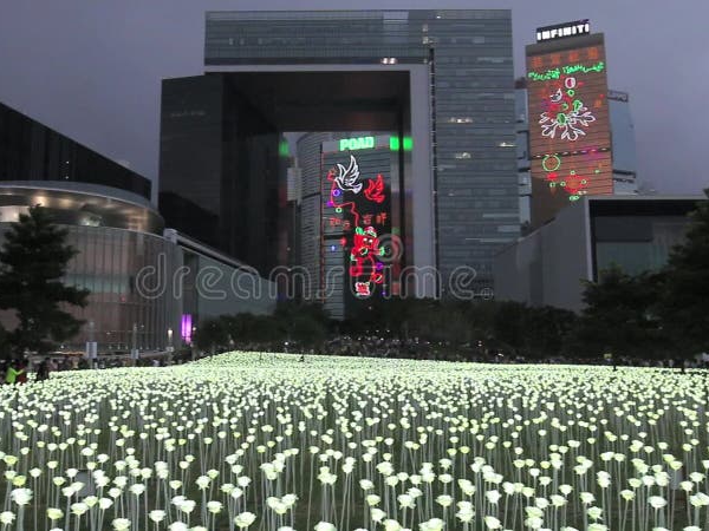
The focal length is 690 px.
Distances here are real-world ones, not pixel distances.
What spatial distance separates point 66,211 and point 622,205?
204 ft

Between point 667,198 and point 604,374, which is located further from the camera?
point 667,198

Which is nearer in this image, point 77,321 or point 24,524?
point 24,524

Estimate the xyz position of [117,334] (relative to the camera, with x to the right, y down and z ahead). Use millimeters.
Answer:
(-26540, 7742, 75567)

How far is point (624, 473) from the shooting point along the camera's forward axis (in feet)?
33.8

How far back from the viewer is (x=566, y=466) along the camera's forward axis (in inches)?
429

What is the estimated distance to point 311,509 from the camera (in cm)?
826

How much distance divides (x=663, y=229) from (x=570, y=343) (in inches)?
1369

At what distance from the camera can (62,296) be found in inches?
1354

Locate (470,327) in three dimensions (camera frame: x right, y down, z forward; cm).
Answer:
(1195, 640, 7177)

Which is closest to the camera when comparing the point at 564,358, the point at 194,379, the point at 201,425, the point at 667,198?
the point at 201,425

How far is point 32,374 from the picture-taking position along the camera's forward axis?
28.2m

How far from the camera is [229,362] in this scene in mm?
46330

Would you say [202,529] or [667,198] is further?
[667,198]

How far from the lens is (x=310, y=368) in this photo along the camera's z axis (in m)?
31.0

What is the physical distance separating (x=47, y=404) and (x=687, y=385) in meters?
16.2

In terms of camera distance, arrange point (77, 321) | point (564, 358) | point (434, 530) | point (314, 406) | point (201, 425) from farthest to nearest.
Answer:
1. point (564, 358)
2. point (77, 321)
3. point (314, 406)
4. point (201, 425)
5. point (434, 530)

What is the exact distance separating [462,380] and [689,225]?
18.7 metres

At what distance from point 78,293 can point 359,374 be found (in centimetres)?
1776

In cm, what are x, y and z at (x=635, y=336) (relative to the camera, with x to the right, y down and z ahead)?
(1732, 443, 4366)

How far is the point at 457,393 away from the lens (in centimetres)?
1727

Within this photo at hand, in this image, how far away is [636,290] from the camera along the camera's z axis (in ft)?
145

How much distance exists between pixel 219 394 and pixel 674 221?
70999 millimetres
